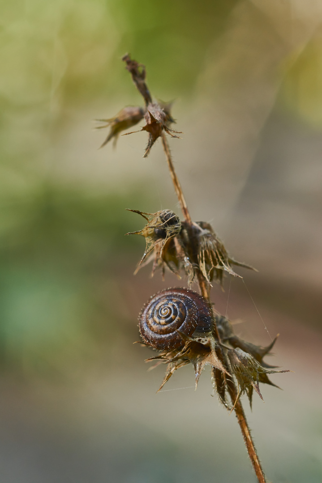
Need depth of the dried seed head at (193, 356) from the camera.
[A] 3 centimeters
[B] 5 centimeters

A

Depth of the dried plant stem at (175, 180) from the viewer? (Unit: cm) Roughly is fine.

4 centimeters

